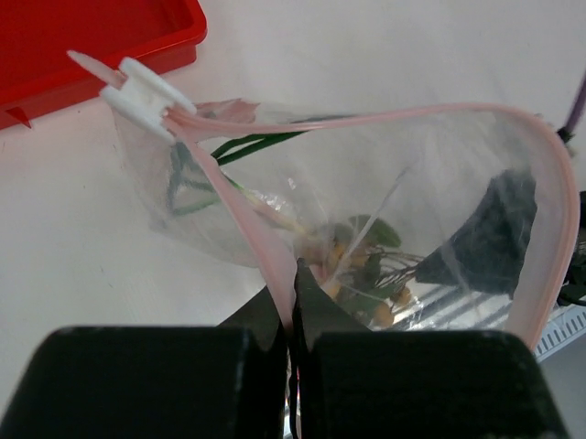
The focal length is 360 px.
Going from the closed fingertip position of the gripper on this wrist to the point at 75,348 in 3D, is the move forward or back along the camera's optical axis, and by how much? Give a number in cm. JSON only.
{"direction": "back", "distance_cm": 11.7}

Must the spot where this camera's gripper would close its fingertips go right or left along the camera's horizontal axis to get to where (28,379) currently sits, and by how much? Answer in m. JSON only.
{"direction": "left", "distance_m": 0.022}

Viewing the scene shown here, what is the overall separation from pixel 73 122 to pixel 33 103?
0.139ft

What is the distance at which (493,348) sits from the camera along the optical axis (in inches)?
1.28

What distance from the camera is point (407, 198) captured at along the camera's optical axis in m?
0.469

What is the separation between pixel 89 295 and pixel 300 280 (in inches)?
14.06

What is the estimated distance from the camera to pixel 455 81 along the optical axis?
19.85 inches

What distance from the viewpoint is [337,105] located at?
468 millimetres

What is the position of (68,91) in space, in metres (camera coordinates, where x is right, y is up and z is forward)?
(-0.240, 0.135, 0.376)

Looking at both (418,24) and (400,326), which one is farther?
(418,24)

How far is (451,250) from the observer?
0.471 m

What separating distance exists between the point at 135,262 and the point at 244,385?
40.2 centimetres

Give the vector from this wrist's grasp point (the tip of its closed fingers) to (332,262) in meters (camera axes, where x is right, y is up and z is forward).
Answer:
(0.049, -0.036, 0.285)

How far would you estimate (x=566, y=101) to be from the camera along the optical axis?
53.4cm

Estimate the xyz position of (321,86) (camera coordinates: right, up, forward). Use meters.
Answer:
(0.036, 0.173, 0.468)

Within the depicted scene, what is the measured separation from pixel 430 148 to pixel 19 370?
545 mm

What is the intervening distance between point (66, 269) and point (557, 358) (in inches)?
24.84

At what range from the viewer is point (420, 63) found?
19.60 inches

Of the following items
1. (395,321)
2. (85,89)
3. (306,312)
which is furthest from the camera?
(395,321)

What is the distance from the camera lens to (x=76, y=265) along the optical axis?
1.268 feet

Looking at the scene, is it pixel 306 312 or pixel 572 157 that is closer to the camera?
pixel 306 312

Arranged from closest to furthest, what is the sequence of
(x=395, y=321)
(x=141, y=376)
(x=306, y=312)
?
1. (x=141, y=376)
2. (x=306, y=312)
3. (x=395, y=321)

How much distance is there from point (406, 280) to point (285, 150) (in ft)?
0.750

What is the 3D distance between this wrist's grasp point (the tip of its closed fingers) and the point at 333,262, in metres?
0.292

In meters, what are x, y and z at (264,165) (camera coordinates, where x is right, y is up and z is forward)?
(-0.038, 0.067, 0.451)

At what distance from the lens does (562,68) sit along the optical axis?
1.771ft
